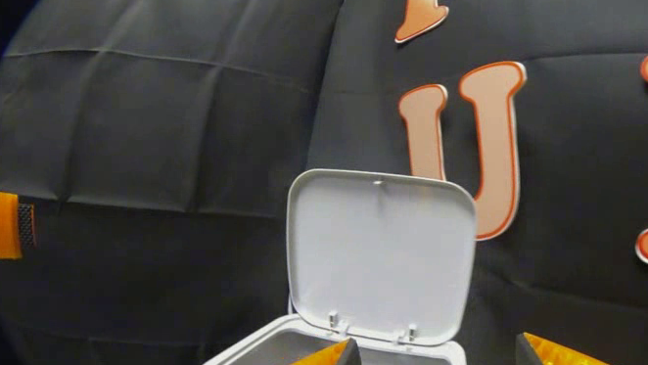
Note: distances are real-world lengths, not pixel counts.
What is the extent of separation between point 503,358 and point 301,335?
1.207ft

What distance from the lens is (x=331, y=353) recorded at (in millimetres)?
129

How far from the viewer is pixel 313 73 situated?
38.13 inches

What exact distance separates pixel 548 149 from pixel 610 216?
0.456 ft

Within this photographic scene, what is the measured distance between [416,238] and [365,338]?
13.7cm

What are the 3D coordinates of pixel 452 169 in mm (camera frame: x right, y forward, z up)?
(215, 495, 26)

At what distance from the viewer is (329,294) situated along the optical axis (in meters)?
0.315

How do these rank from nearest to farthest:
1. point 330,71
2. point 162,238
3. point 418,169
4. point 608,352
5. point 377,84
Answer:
point 608,352 → point 418,169 → point 377,84 → point 162,238 → point 330,71

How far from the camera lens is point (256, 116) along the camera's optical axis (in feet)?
2.797

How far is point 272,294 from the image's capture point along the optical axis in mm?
797

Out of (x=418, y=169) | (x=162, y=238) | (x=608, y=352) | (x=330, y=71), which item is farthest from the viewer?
(x=330, y=71)

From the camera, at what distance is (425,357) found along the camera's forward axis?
26.2 cm

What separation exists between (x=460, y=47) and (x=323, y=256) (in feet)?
1.603

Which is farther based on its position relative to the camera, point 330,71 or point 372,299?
point 330,71

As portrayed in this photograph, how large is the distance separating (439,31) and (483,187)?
1.309 ft

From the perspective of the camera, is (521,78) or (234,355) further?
(521,78)

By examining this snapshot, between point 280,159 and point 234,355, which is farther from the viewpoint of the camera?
point 280,159

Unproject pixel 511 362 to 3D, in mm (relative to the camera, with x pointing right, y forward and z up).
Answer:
(293, 379, -355)

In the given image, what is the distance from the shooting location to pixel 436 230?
0.279 meters

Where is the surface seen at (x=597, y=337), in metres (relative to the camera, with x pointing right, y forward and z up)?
(0.350, 0.250, -0.244)

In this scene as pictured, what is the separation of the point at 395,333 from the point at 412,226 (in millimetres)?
132

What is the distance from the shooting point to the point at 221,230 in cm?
81.4

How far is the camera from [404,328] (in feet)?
0.933
